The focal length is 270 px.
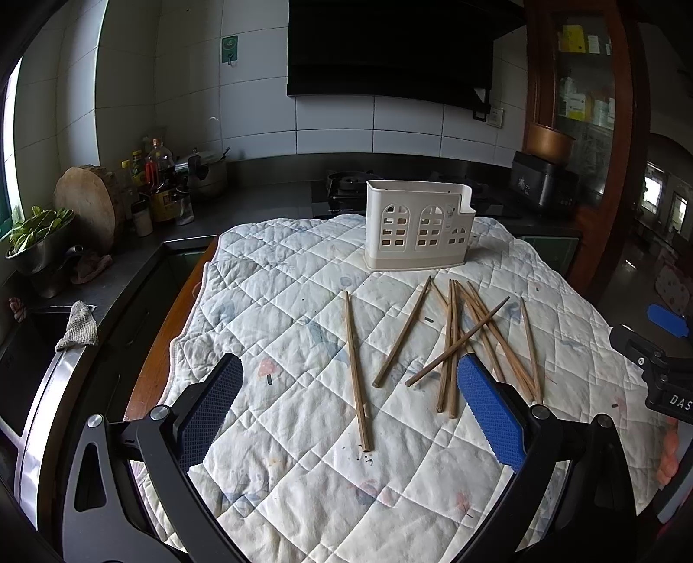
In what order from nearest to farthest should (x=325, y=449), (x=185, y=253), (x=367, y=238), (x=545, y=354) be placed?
1. (x=325, y=449)
2. (x=545, y=354)
3. (x=367, y=238)
4. (x=185, y=253)

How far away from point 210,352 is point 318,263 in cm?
25.0

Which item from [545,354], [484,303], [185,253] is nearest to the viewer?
[545,354]

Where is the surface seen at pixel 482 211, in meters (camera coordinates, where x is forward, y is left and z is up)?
(0.836, -0.466, 0.243)

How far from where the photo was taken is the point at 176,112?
0.819 metres

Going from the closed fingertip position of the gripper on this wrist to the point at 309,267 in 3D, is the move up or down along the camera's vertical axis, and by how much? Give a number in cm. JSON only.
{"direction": "up", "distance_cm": 5.8}

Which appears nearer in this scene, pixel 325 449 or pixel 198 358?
pixel 325 449

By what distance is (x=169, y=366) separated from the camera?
28.3cm

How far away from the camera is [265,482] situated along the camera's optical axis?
0.177m

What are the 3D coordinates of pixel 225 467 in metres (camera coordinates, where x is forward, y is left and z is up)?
(0.182, 0.115, -0.173)

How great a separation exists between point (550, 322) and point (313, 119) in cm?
109.2

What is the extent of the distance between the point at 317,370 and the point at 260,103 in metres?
1.090

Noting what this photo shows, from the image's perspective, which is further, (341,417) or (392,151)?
(392,151)

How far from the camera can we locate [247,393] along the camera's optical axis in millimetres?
256

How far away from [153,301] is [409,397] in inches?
26.10

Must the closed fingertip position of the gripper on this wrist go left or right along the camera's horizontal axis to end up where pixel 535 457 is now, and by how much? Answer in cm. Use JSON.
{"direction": "right", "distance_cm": 4.8}

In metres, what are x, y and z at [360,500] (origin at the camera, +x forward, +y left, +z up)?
(0.168, -0.009, -0.184)

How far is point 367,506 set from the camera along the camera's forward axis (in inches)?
6.39

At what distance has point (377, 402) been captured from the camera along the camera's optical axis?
0.839 feet

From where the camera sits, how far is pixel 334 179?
0.861m

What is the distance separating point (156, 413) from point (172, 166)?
90.4 cm

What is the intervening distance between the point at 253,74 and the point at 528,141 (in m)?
1.206

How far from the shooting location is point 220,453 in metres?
0.194

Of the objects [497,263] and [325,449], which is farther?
[497,263]

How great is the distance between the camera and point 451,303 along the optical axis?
0.371 m

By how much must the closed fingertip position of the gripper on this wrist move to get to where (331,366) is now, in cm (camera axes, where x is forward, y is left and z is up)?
(16.4, 2.1, -6.3)

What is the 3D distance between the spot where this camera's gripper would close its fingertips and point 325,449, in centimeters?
14.7
